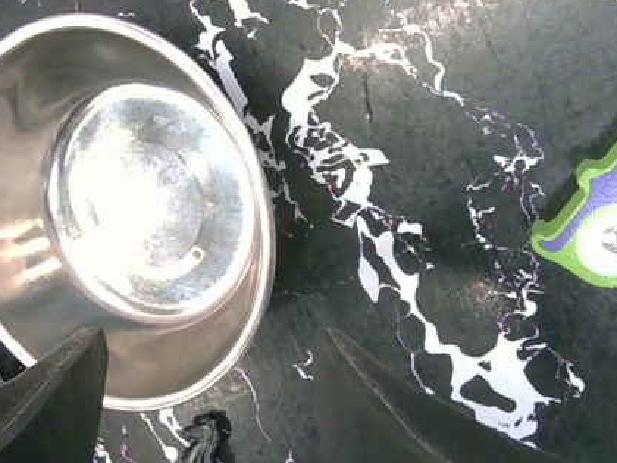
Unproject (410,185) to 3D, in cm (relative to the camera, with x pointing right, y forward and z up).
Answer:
(3.2, 21.4, 1.5)

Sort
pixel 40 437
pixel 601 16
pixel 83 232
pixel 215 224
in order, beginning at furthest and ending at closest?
pixel 83 232 → pixel 215 224 → pixel 601 16 → pixel 40 437

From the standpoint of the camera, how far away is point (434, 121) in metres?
0.21

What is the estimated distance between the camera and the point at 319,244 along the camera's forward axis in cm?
22.9

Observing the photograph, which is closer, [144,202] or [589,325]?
[589,325]

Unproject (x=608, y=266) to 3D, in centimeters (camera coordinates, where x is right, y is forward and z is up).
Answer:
(8.0, 18.4, -1.0)

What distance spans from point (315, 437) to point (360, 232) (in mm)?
85

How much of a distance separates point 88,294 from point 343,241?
11.2 centimetres

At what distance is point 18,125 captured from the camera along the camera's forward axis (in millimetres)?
235

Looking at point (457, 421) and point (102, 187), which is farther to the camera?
point (102, 187)

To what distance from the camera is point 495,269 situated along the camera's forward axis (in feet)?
0.70

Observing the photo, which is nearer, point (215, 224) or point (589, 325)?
point (589, 325)

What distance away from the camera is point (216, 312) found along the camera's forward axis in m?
0.24

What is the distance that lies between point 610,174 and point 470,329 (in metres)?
0.07

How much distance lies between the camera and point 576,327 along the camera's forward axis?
0.21 m

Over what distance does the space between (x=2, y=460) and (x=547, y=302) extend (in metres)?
0.18

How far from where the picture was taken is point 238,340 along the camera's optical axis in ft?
0.67

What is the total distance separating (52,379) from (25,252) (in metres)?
0.17

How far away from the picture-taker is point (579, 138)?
0.644 feet

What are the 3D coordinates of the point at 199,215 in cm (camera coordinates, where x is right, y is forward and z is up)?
(-4.2, 24.0, 0.6)

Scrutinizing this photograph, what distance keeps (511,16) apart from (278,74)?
0.07 metres

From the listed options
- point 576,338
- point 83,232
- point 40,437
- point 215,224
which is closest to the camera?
point 40,437

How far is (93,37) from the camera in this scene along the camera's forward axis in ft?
0.66
